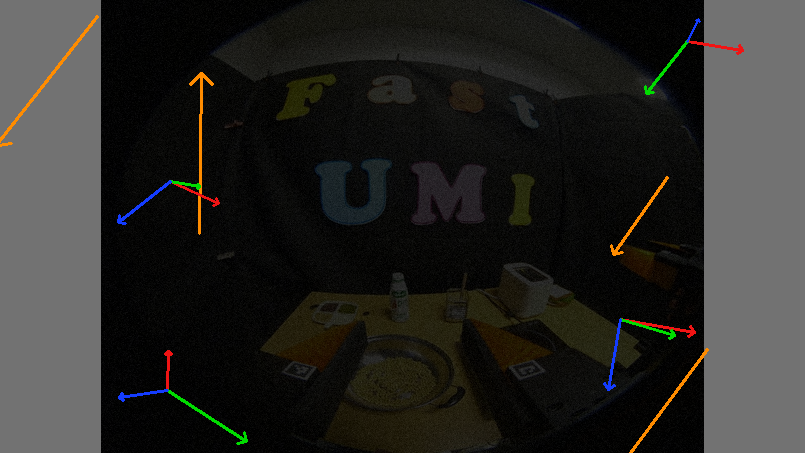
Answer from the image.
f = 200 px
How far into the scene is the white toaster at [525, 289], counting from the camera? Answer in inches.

20.7 inches

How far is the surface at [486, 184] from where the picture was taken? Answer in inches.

34.4 inches

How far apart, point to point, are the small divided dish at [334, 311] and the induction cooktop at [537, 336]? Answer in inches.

26.4 inches

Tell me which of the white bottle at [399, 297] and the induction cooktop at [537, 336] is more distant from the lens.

the white bottle

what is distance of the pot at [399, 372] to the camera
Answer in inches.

14.8 inches

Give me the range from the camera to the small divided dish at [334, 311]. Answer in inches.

25.6 inches

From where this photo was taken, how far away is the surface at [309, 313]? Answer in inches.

25.4 inches

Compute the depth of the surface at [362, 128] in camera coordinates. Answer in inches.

31.5 inches

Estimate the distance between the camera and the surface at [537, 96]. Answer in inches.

32.0 inches

